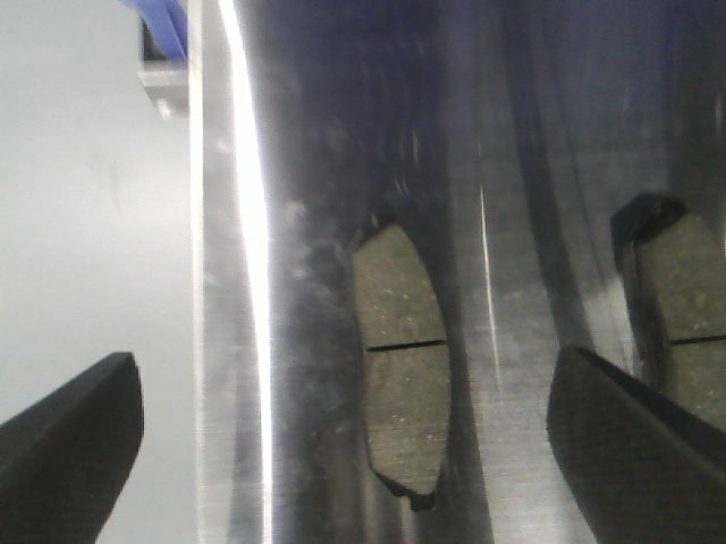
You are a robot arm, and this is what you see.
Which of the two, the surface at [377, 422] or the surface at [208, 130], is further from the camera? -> The surface at [208, 130].
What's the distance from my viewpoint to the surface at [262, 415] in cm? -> 22.5 cm.
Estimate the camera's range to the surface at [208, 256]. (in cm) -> 24.0 cm.
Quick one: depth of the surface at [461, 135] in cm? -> 24.7 cm.
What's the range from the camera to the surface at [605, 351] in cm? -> 22.5 cm.
